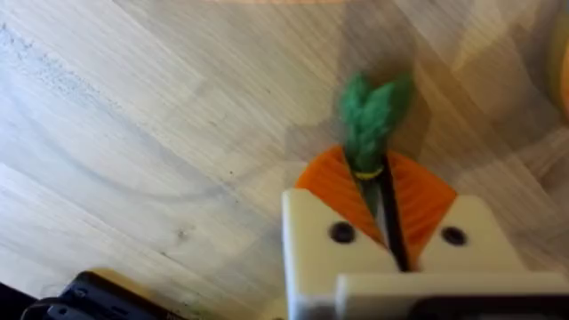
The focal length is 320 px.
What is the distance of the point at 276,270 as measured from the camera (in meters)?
0.24

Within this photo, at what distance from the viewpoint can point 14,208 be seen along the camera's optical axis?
0.22 m

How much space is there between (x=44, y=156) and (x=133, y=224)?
69 millimetres

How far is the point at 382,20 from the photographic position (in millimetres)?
159

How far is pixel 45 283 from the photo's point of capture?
25.5 centimetres

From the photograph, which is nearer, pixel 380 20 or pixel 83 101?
pixel 380 20

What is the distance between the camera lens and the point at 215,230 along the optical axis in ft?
0.75

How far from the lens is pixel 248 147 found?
196mm

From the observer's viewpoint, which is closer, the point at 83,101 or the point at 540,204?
the point at 83,101

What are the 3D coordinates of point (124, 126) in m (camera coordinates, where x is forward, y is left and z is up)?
(0.191, 0.093, 0.022)

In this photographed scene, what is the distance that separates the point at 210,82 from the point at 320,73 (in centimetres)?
6.0

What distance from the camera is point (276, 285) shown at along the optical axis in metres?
0.24

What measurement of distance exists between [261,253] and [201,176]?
0.07m

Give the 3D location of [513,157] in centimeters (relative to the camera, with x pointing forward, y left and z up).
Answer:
(19.3, -13.8, 0.3)

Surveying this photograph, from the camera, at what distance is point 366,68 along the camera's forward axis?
16.9 centimetres

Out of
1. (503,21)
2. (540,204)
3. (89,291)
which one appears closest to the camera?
(503,21)

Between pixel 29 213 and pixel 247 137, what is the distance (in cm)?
17.1

